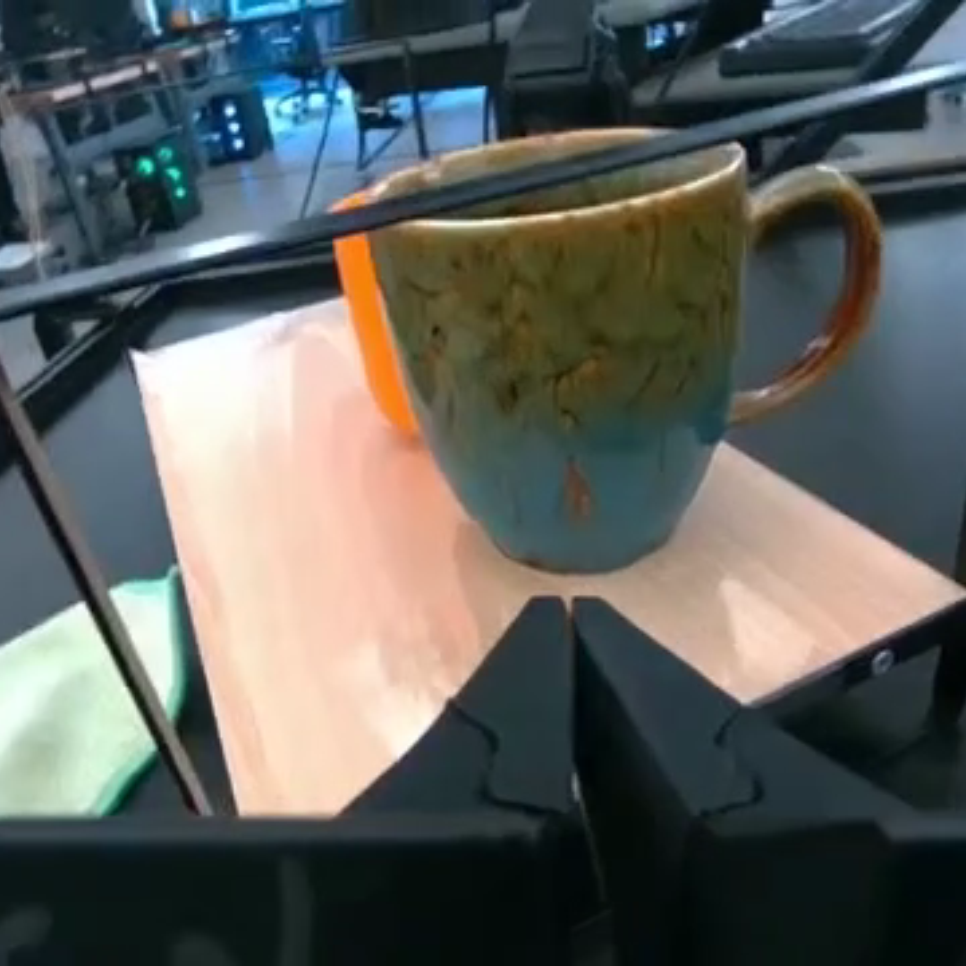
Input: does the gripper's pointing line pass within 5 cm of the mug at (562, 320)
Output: Yes
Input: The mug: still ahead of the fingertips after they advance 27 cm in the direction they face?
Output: No
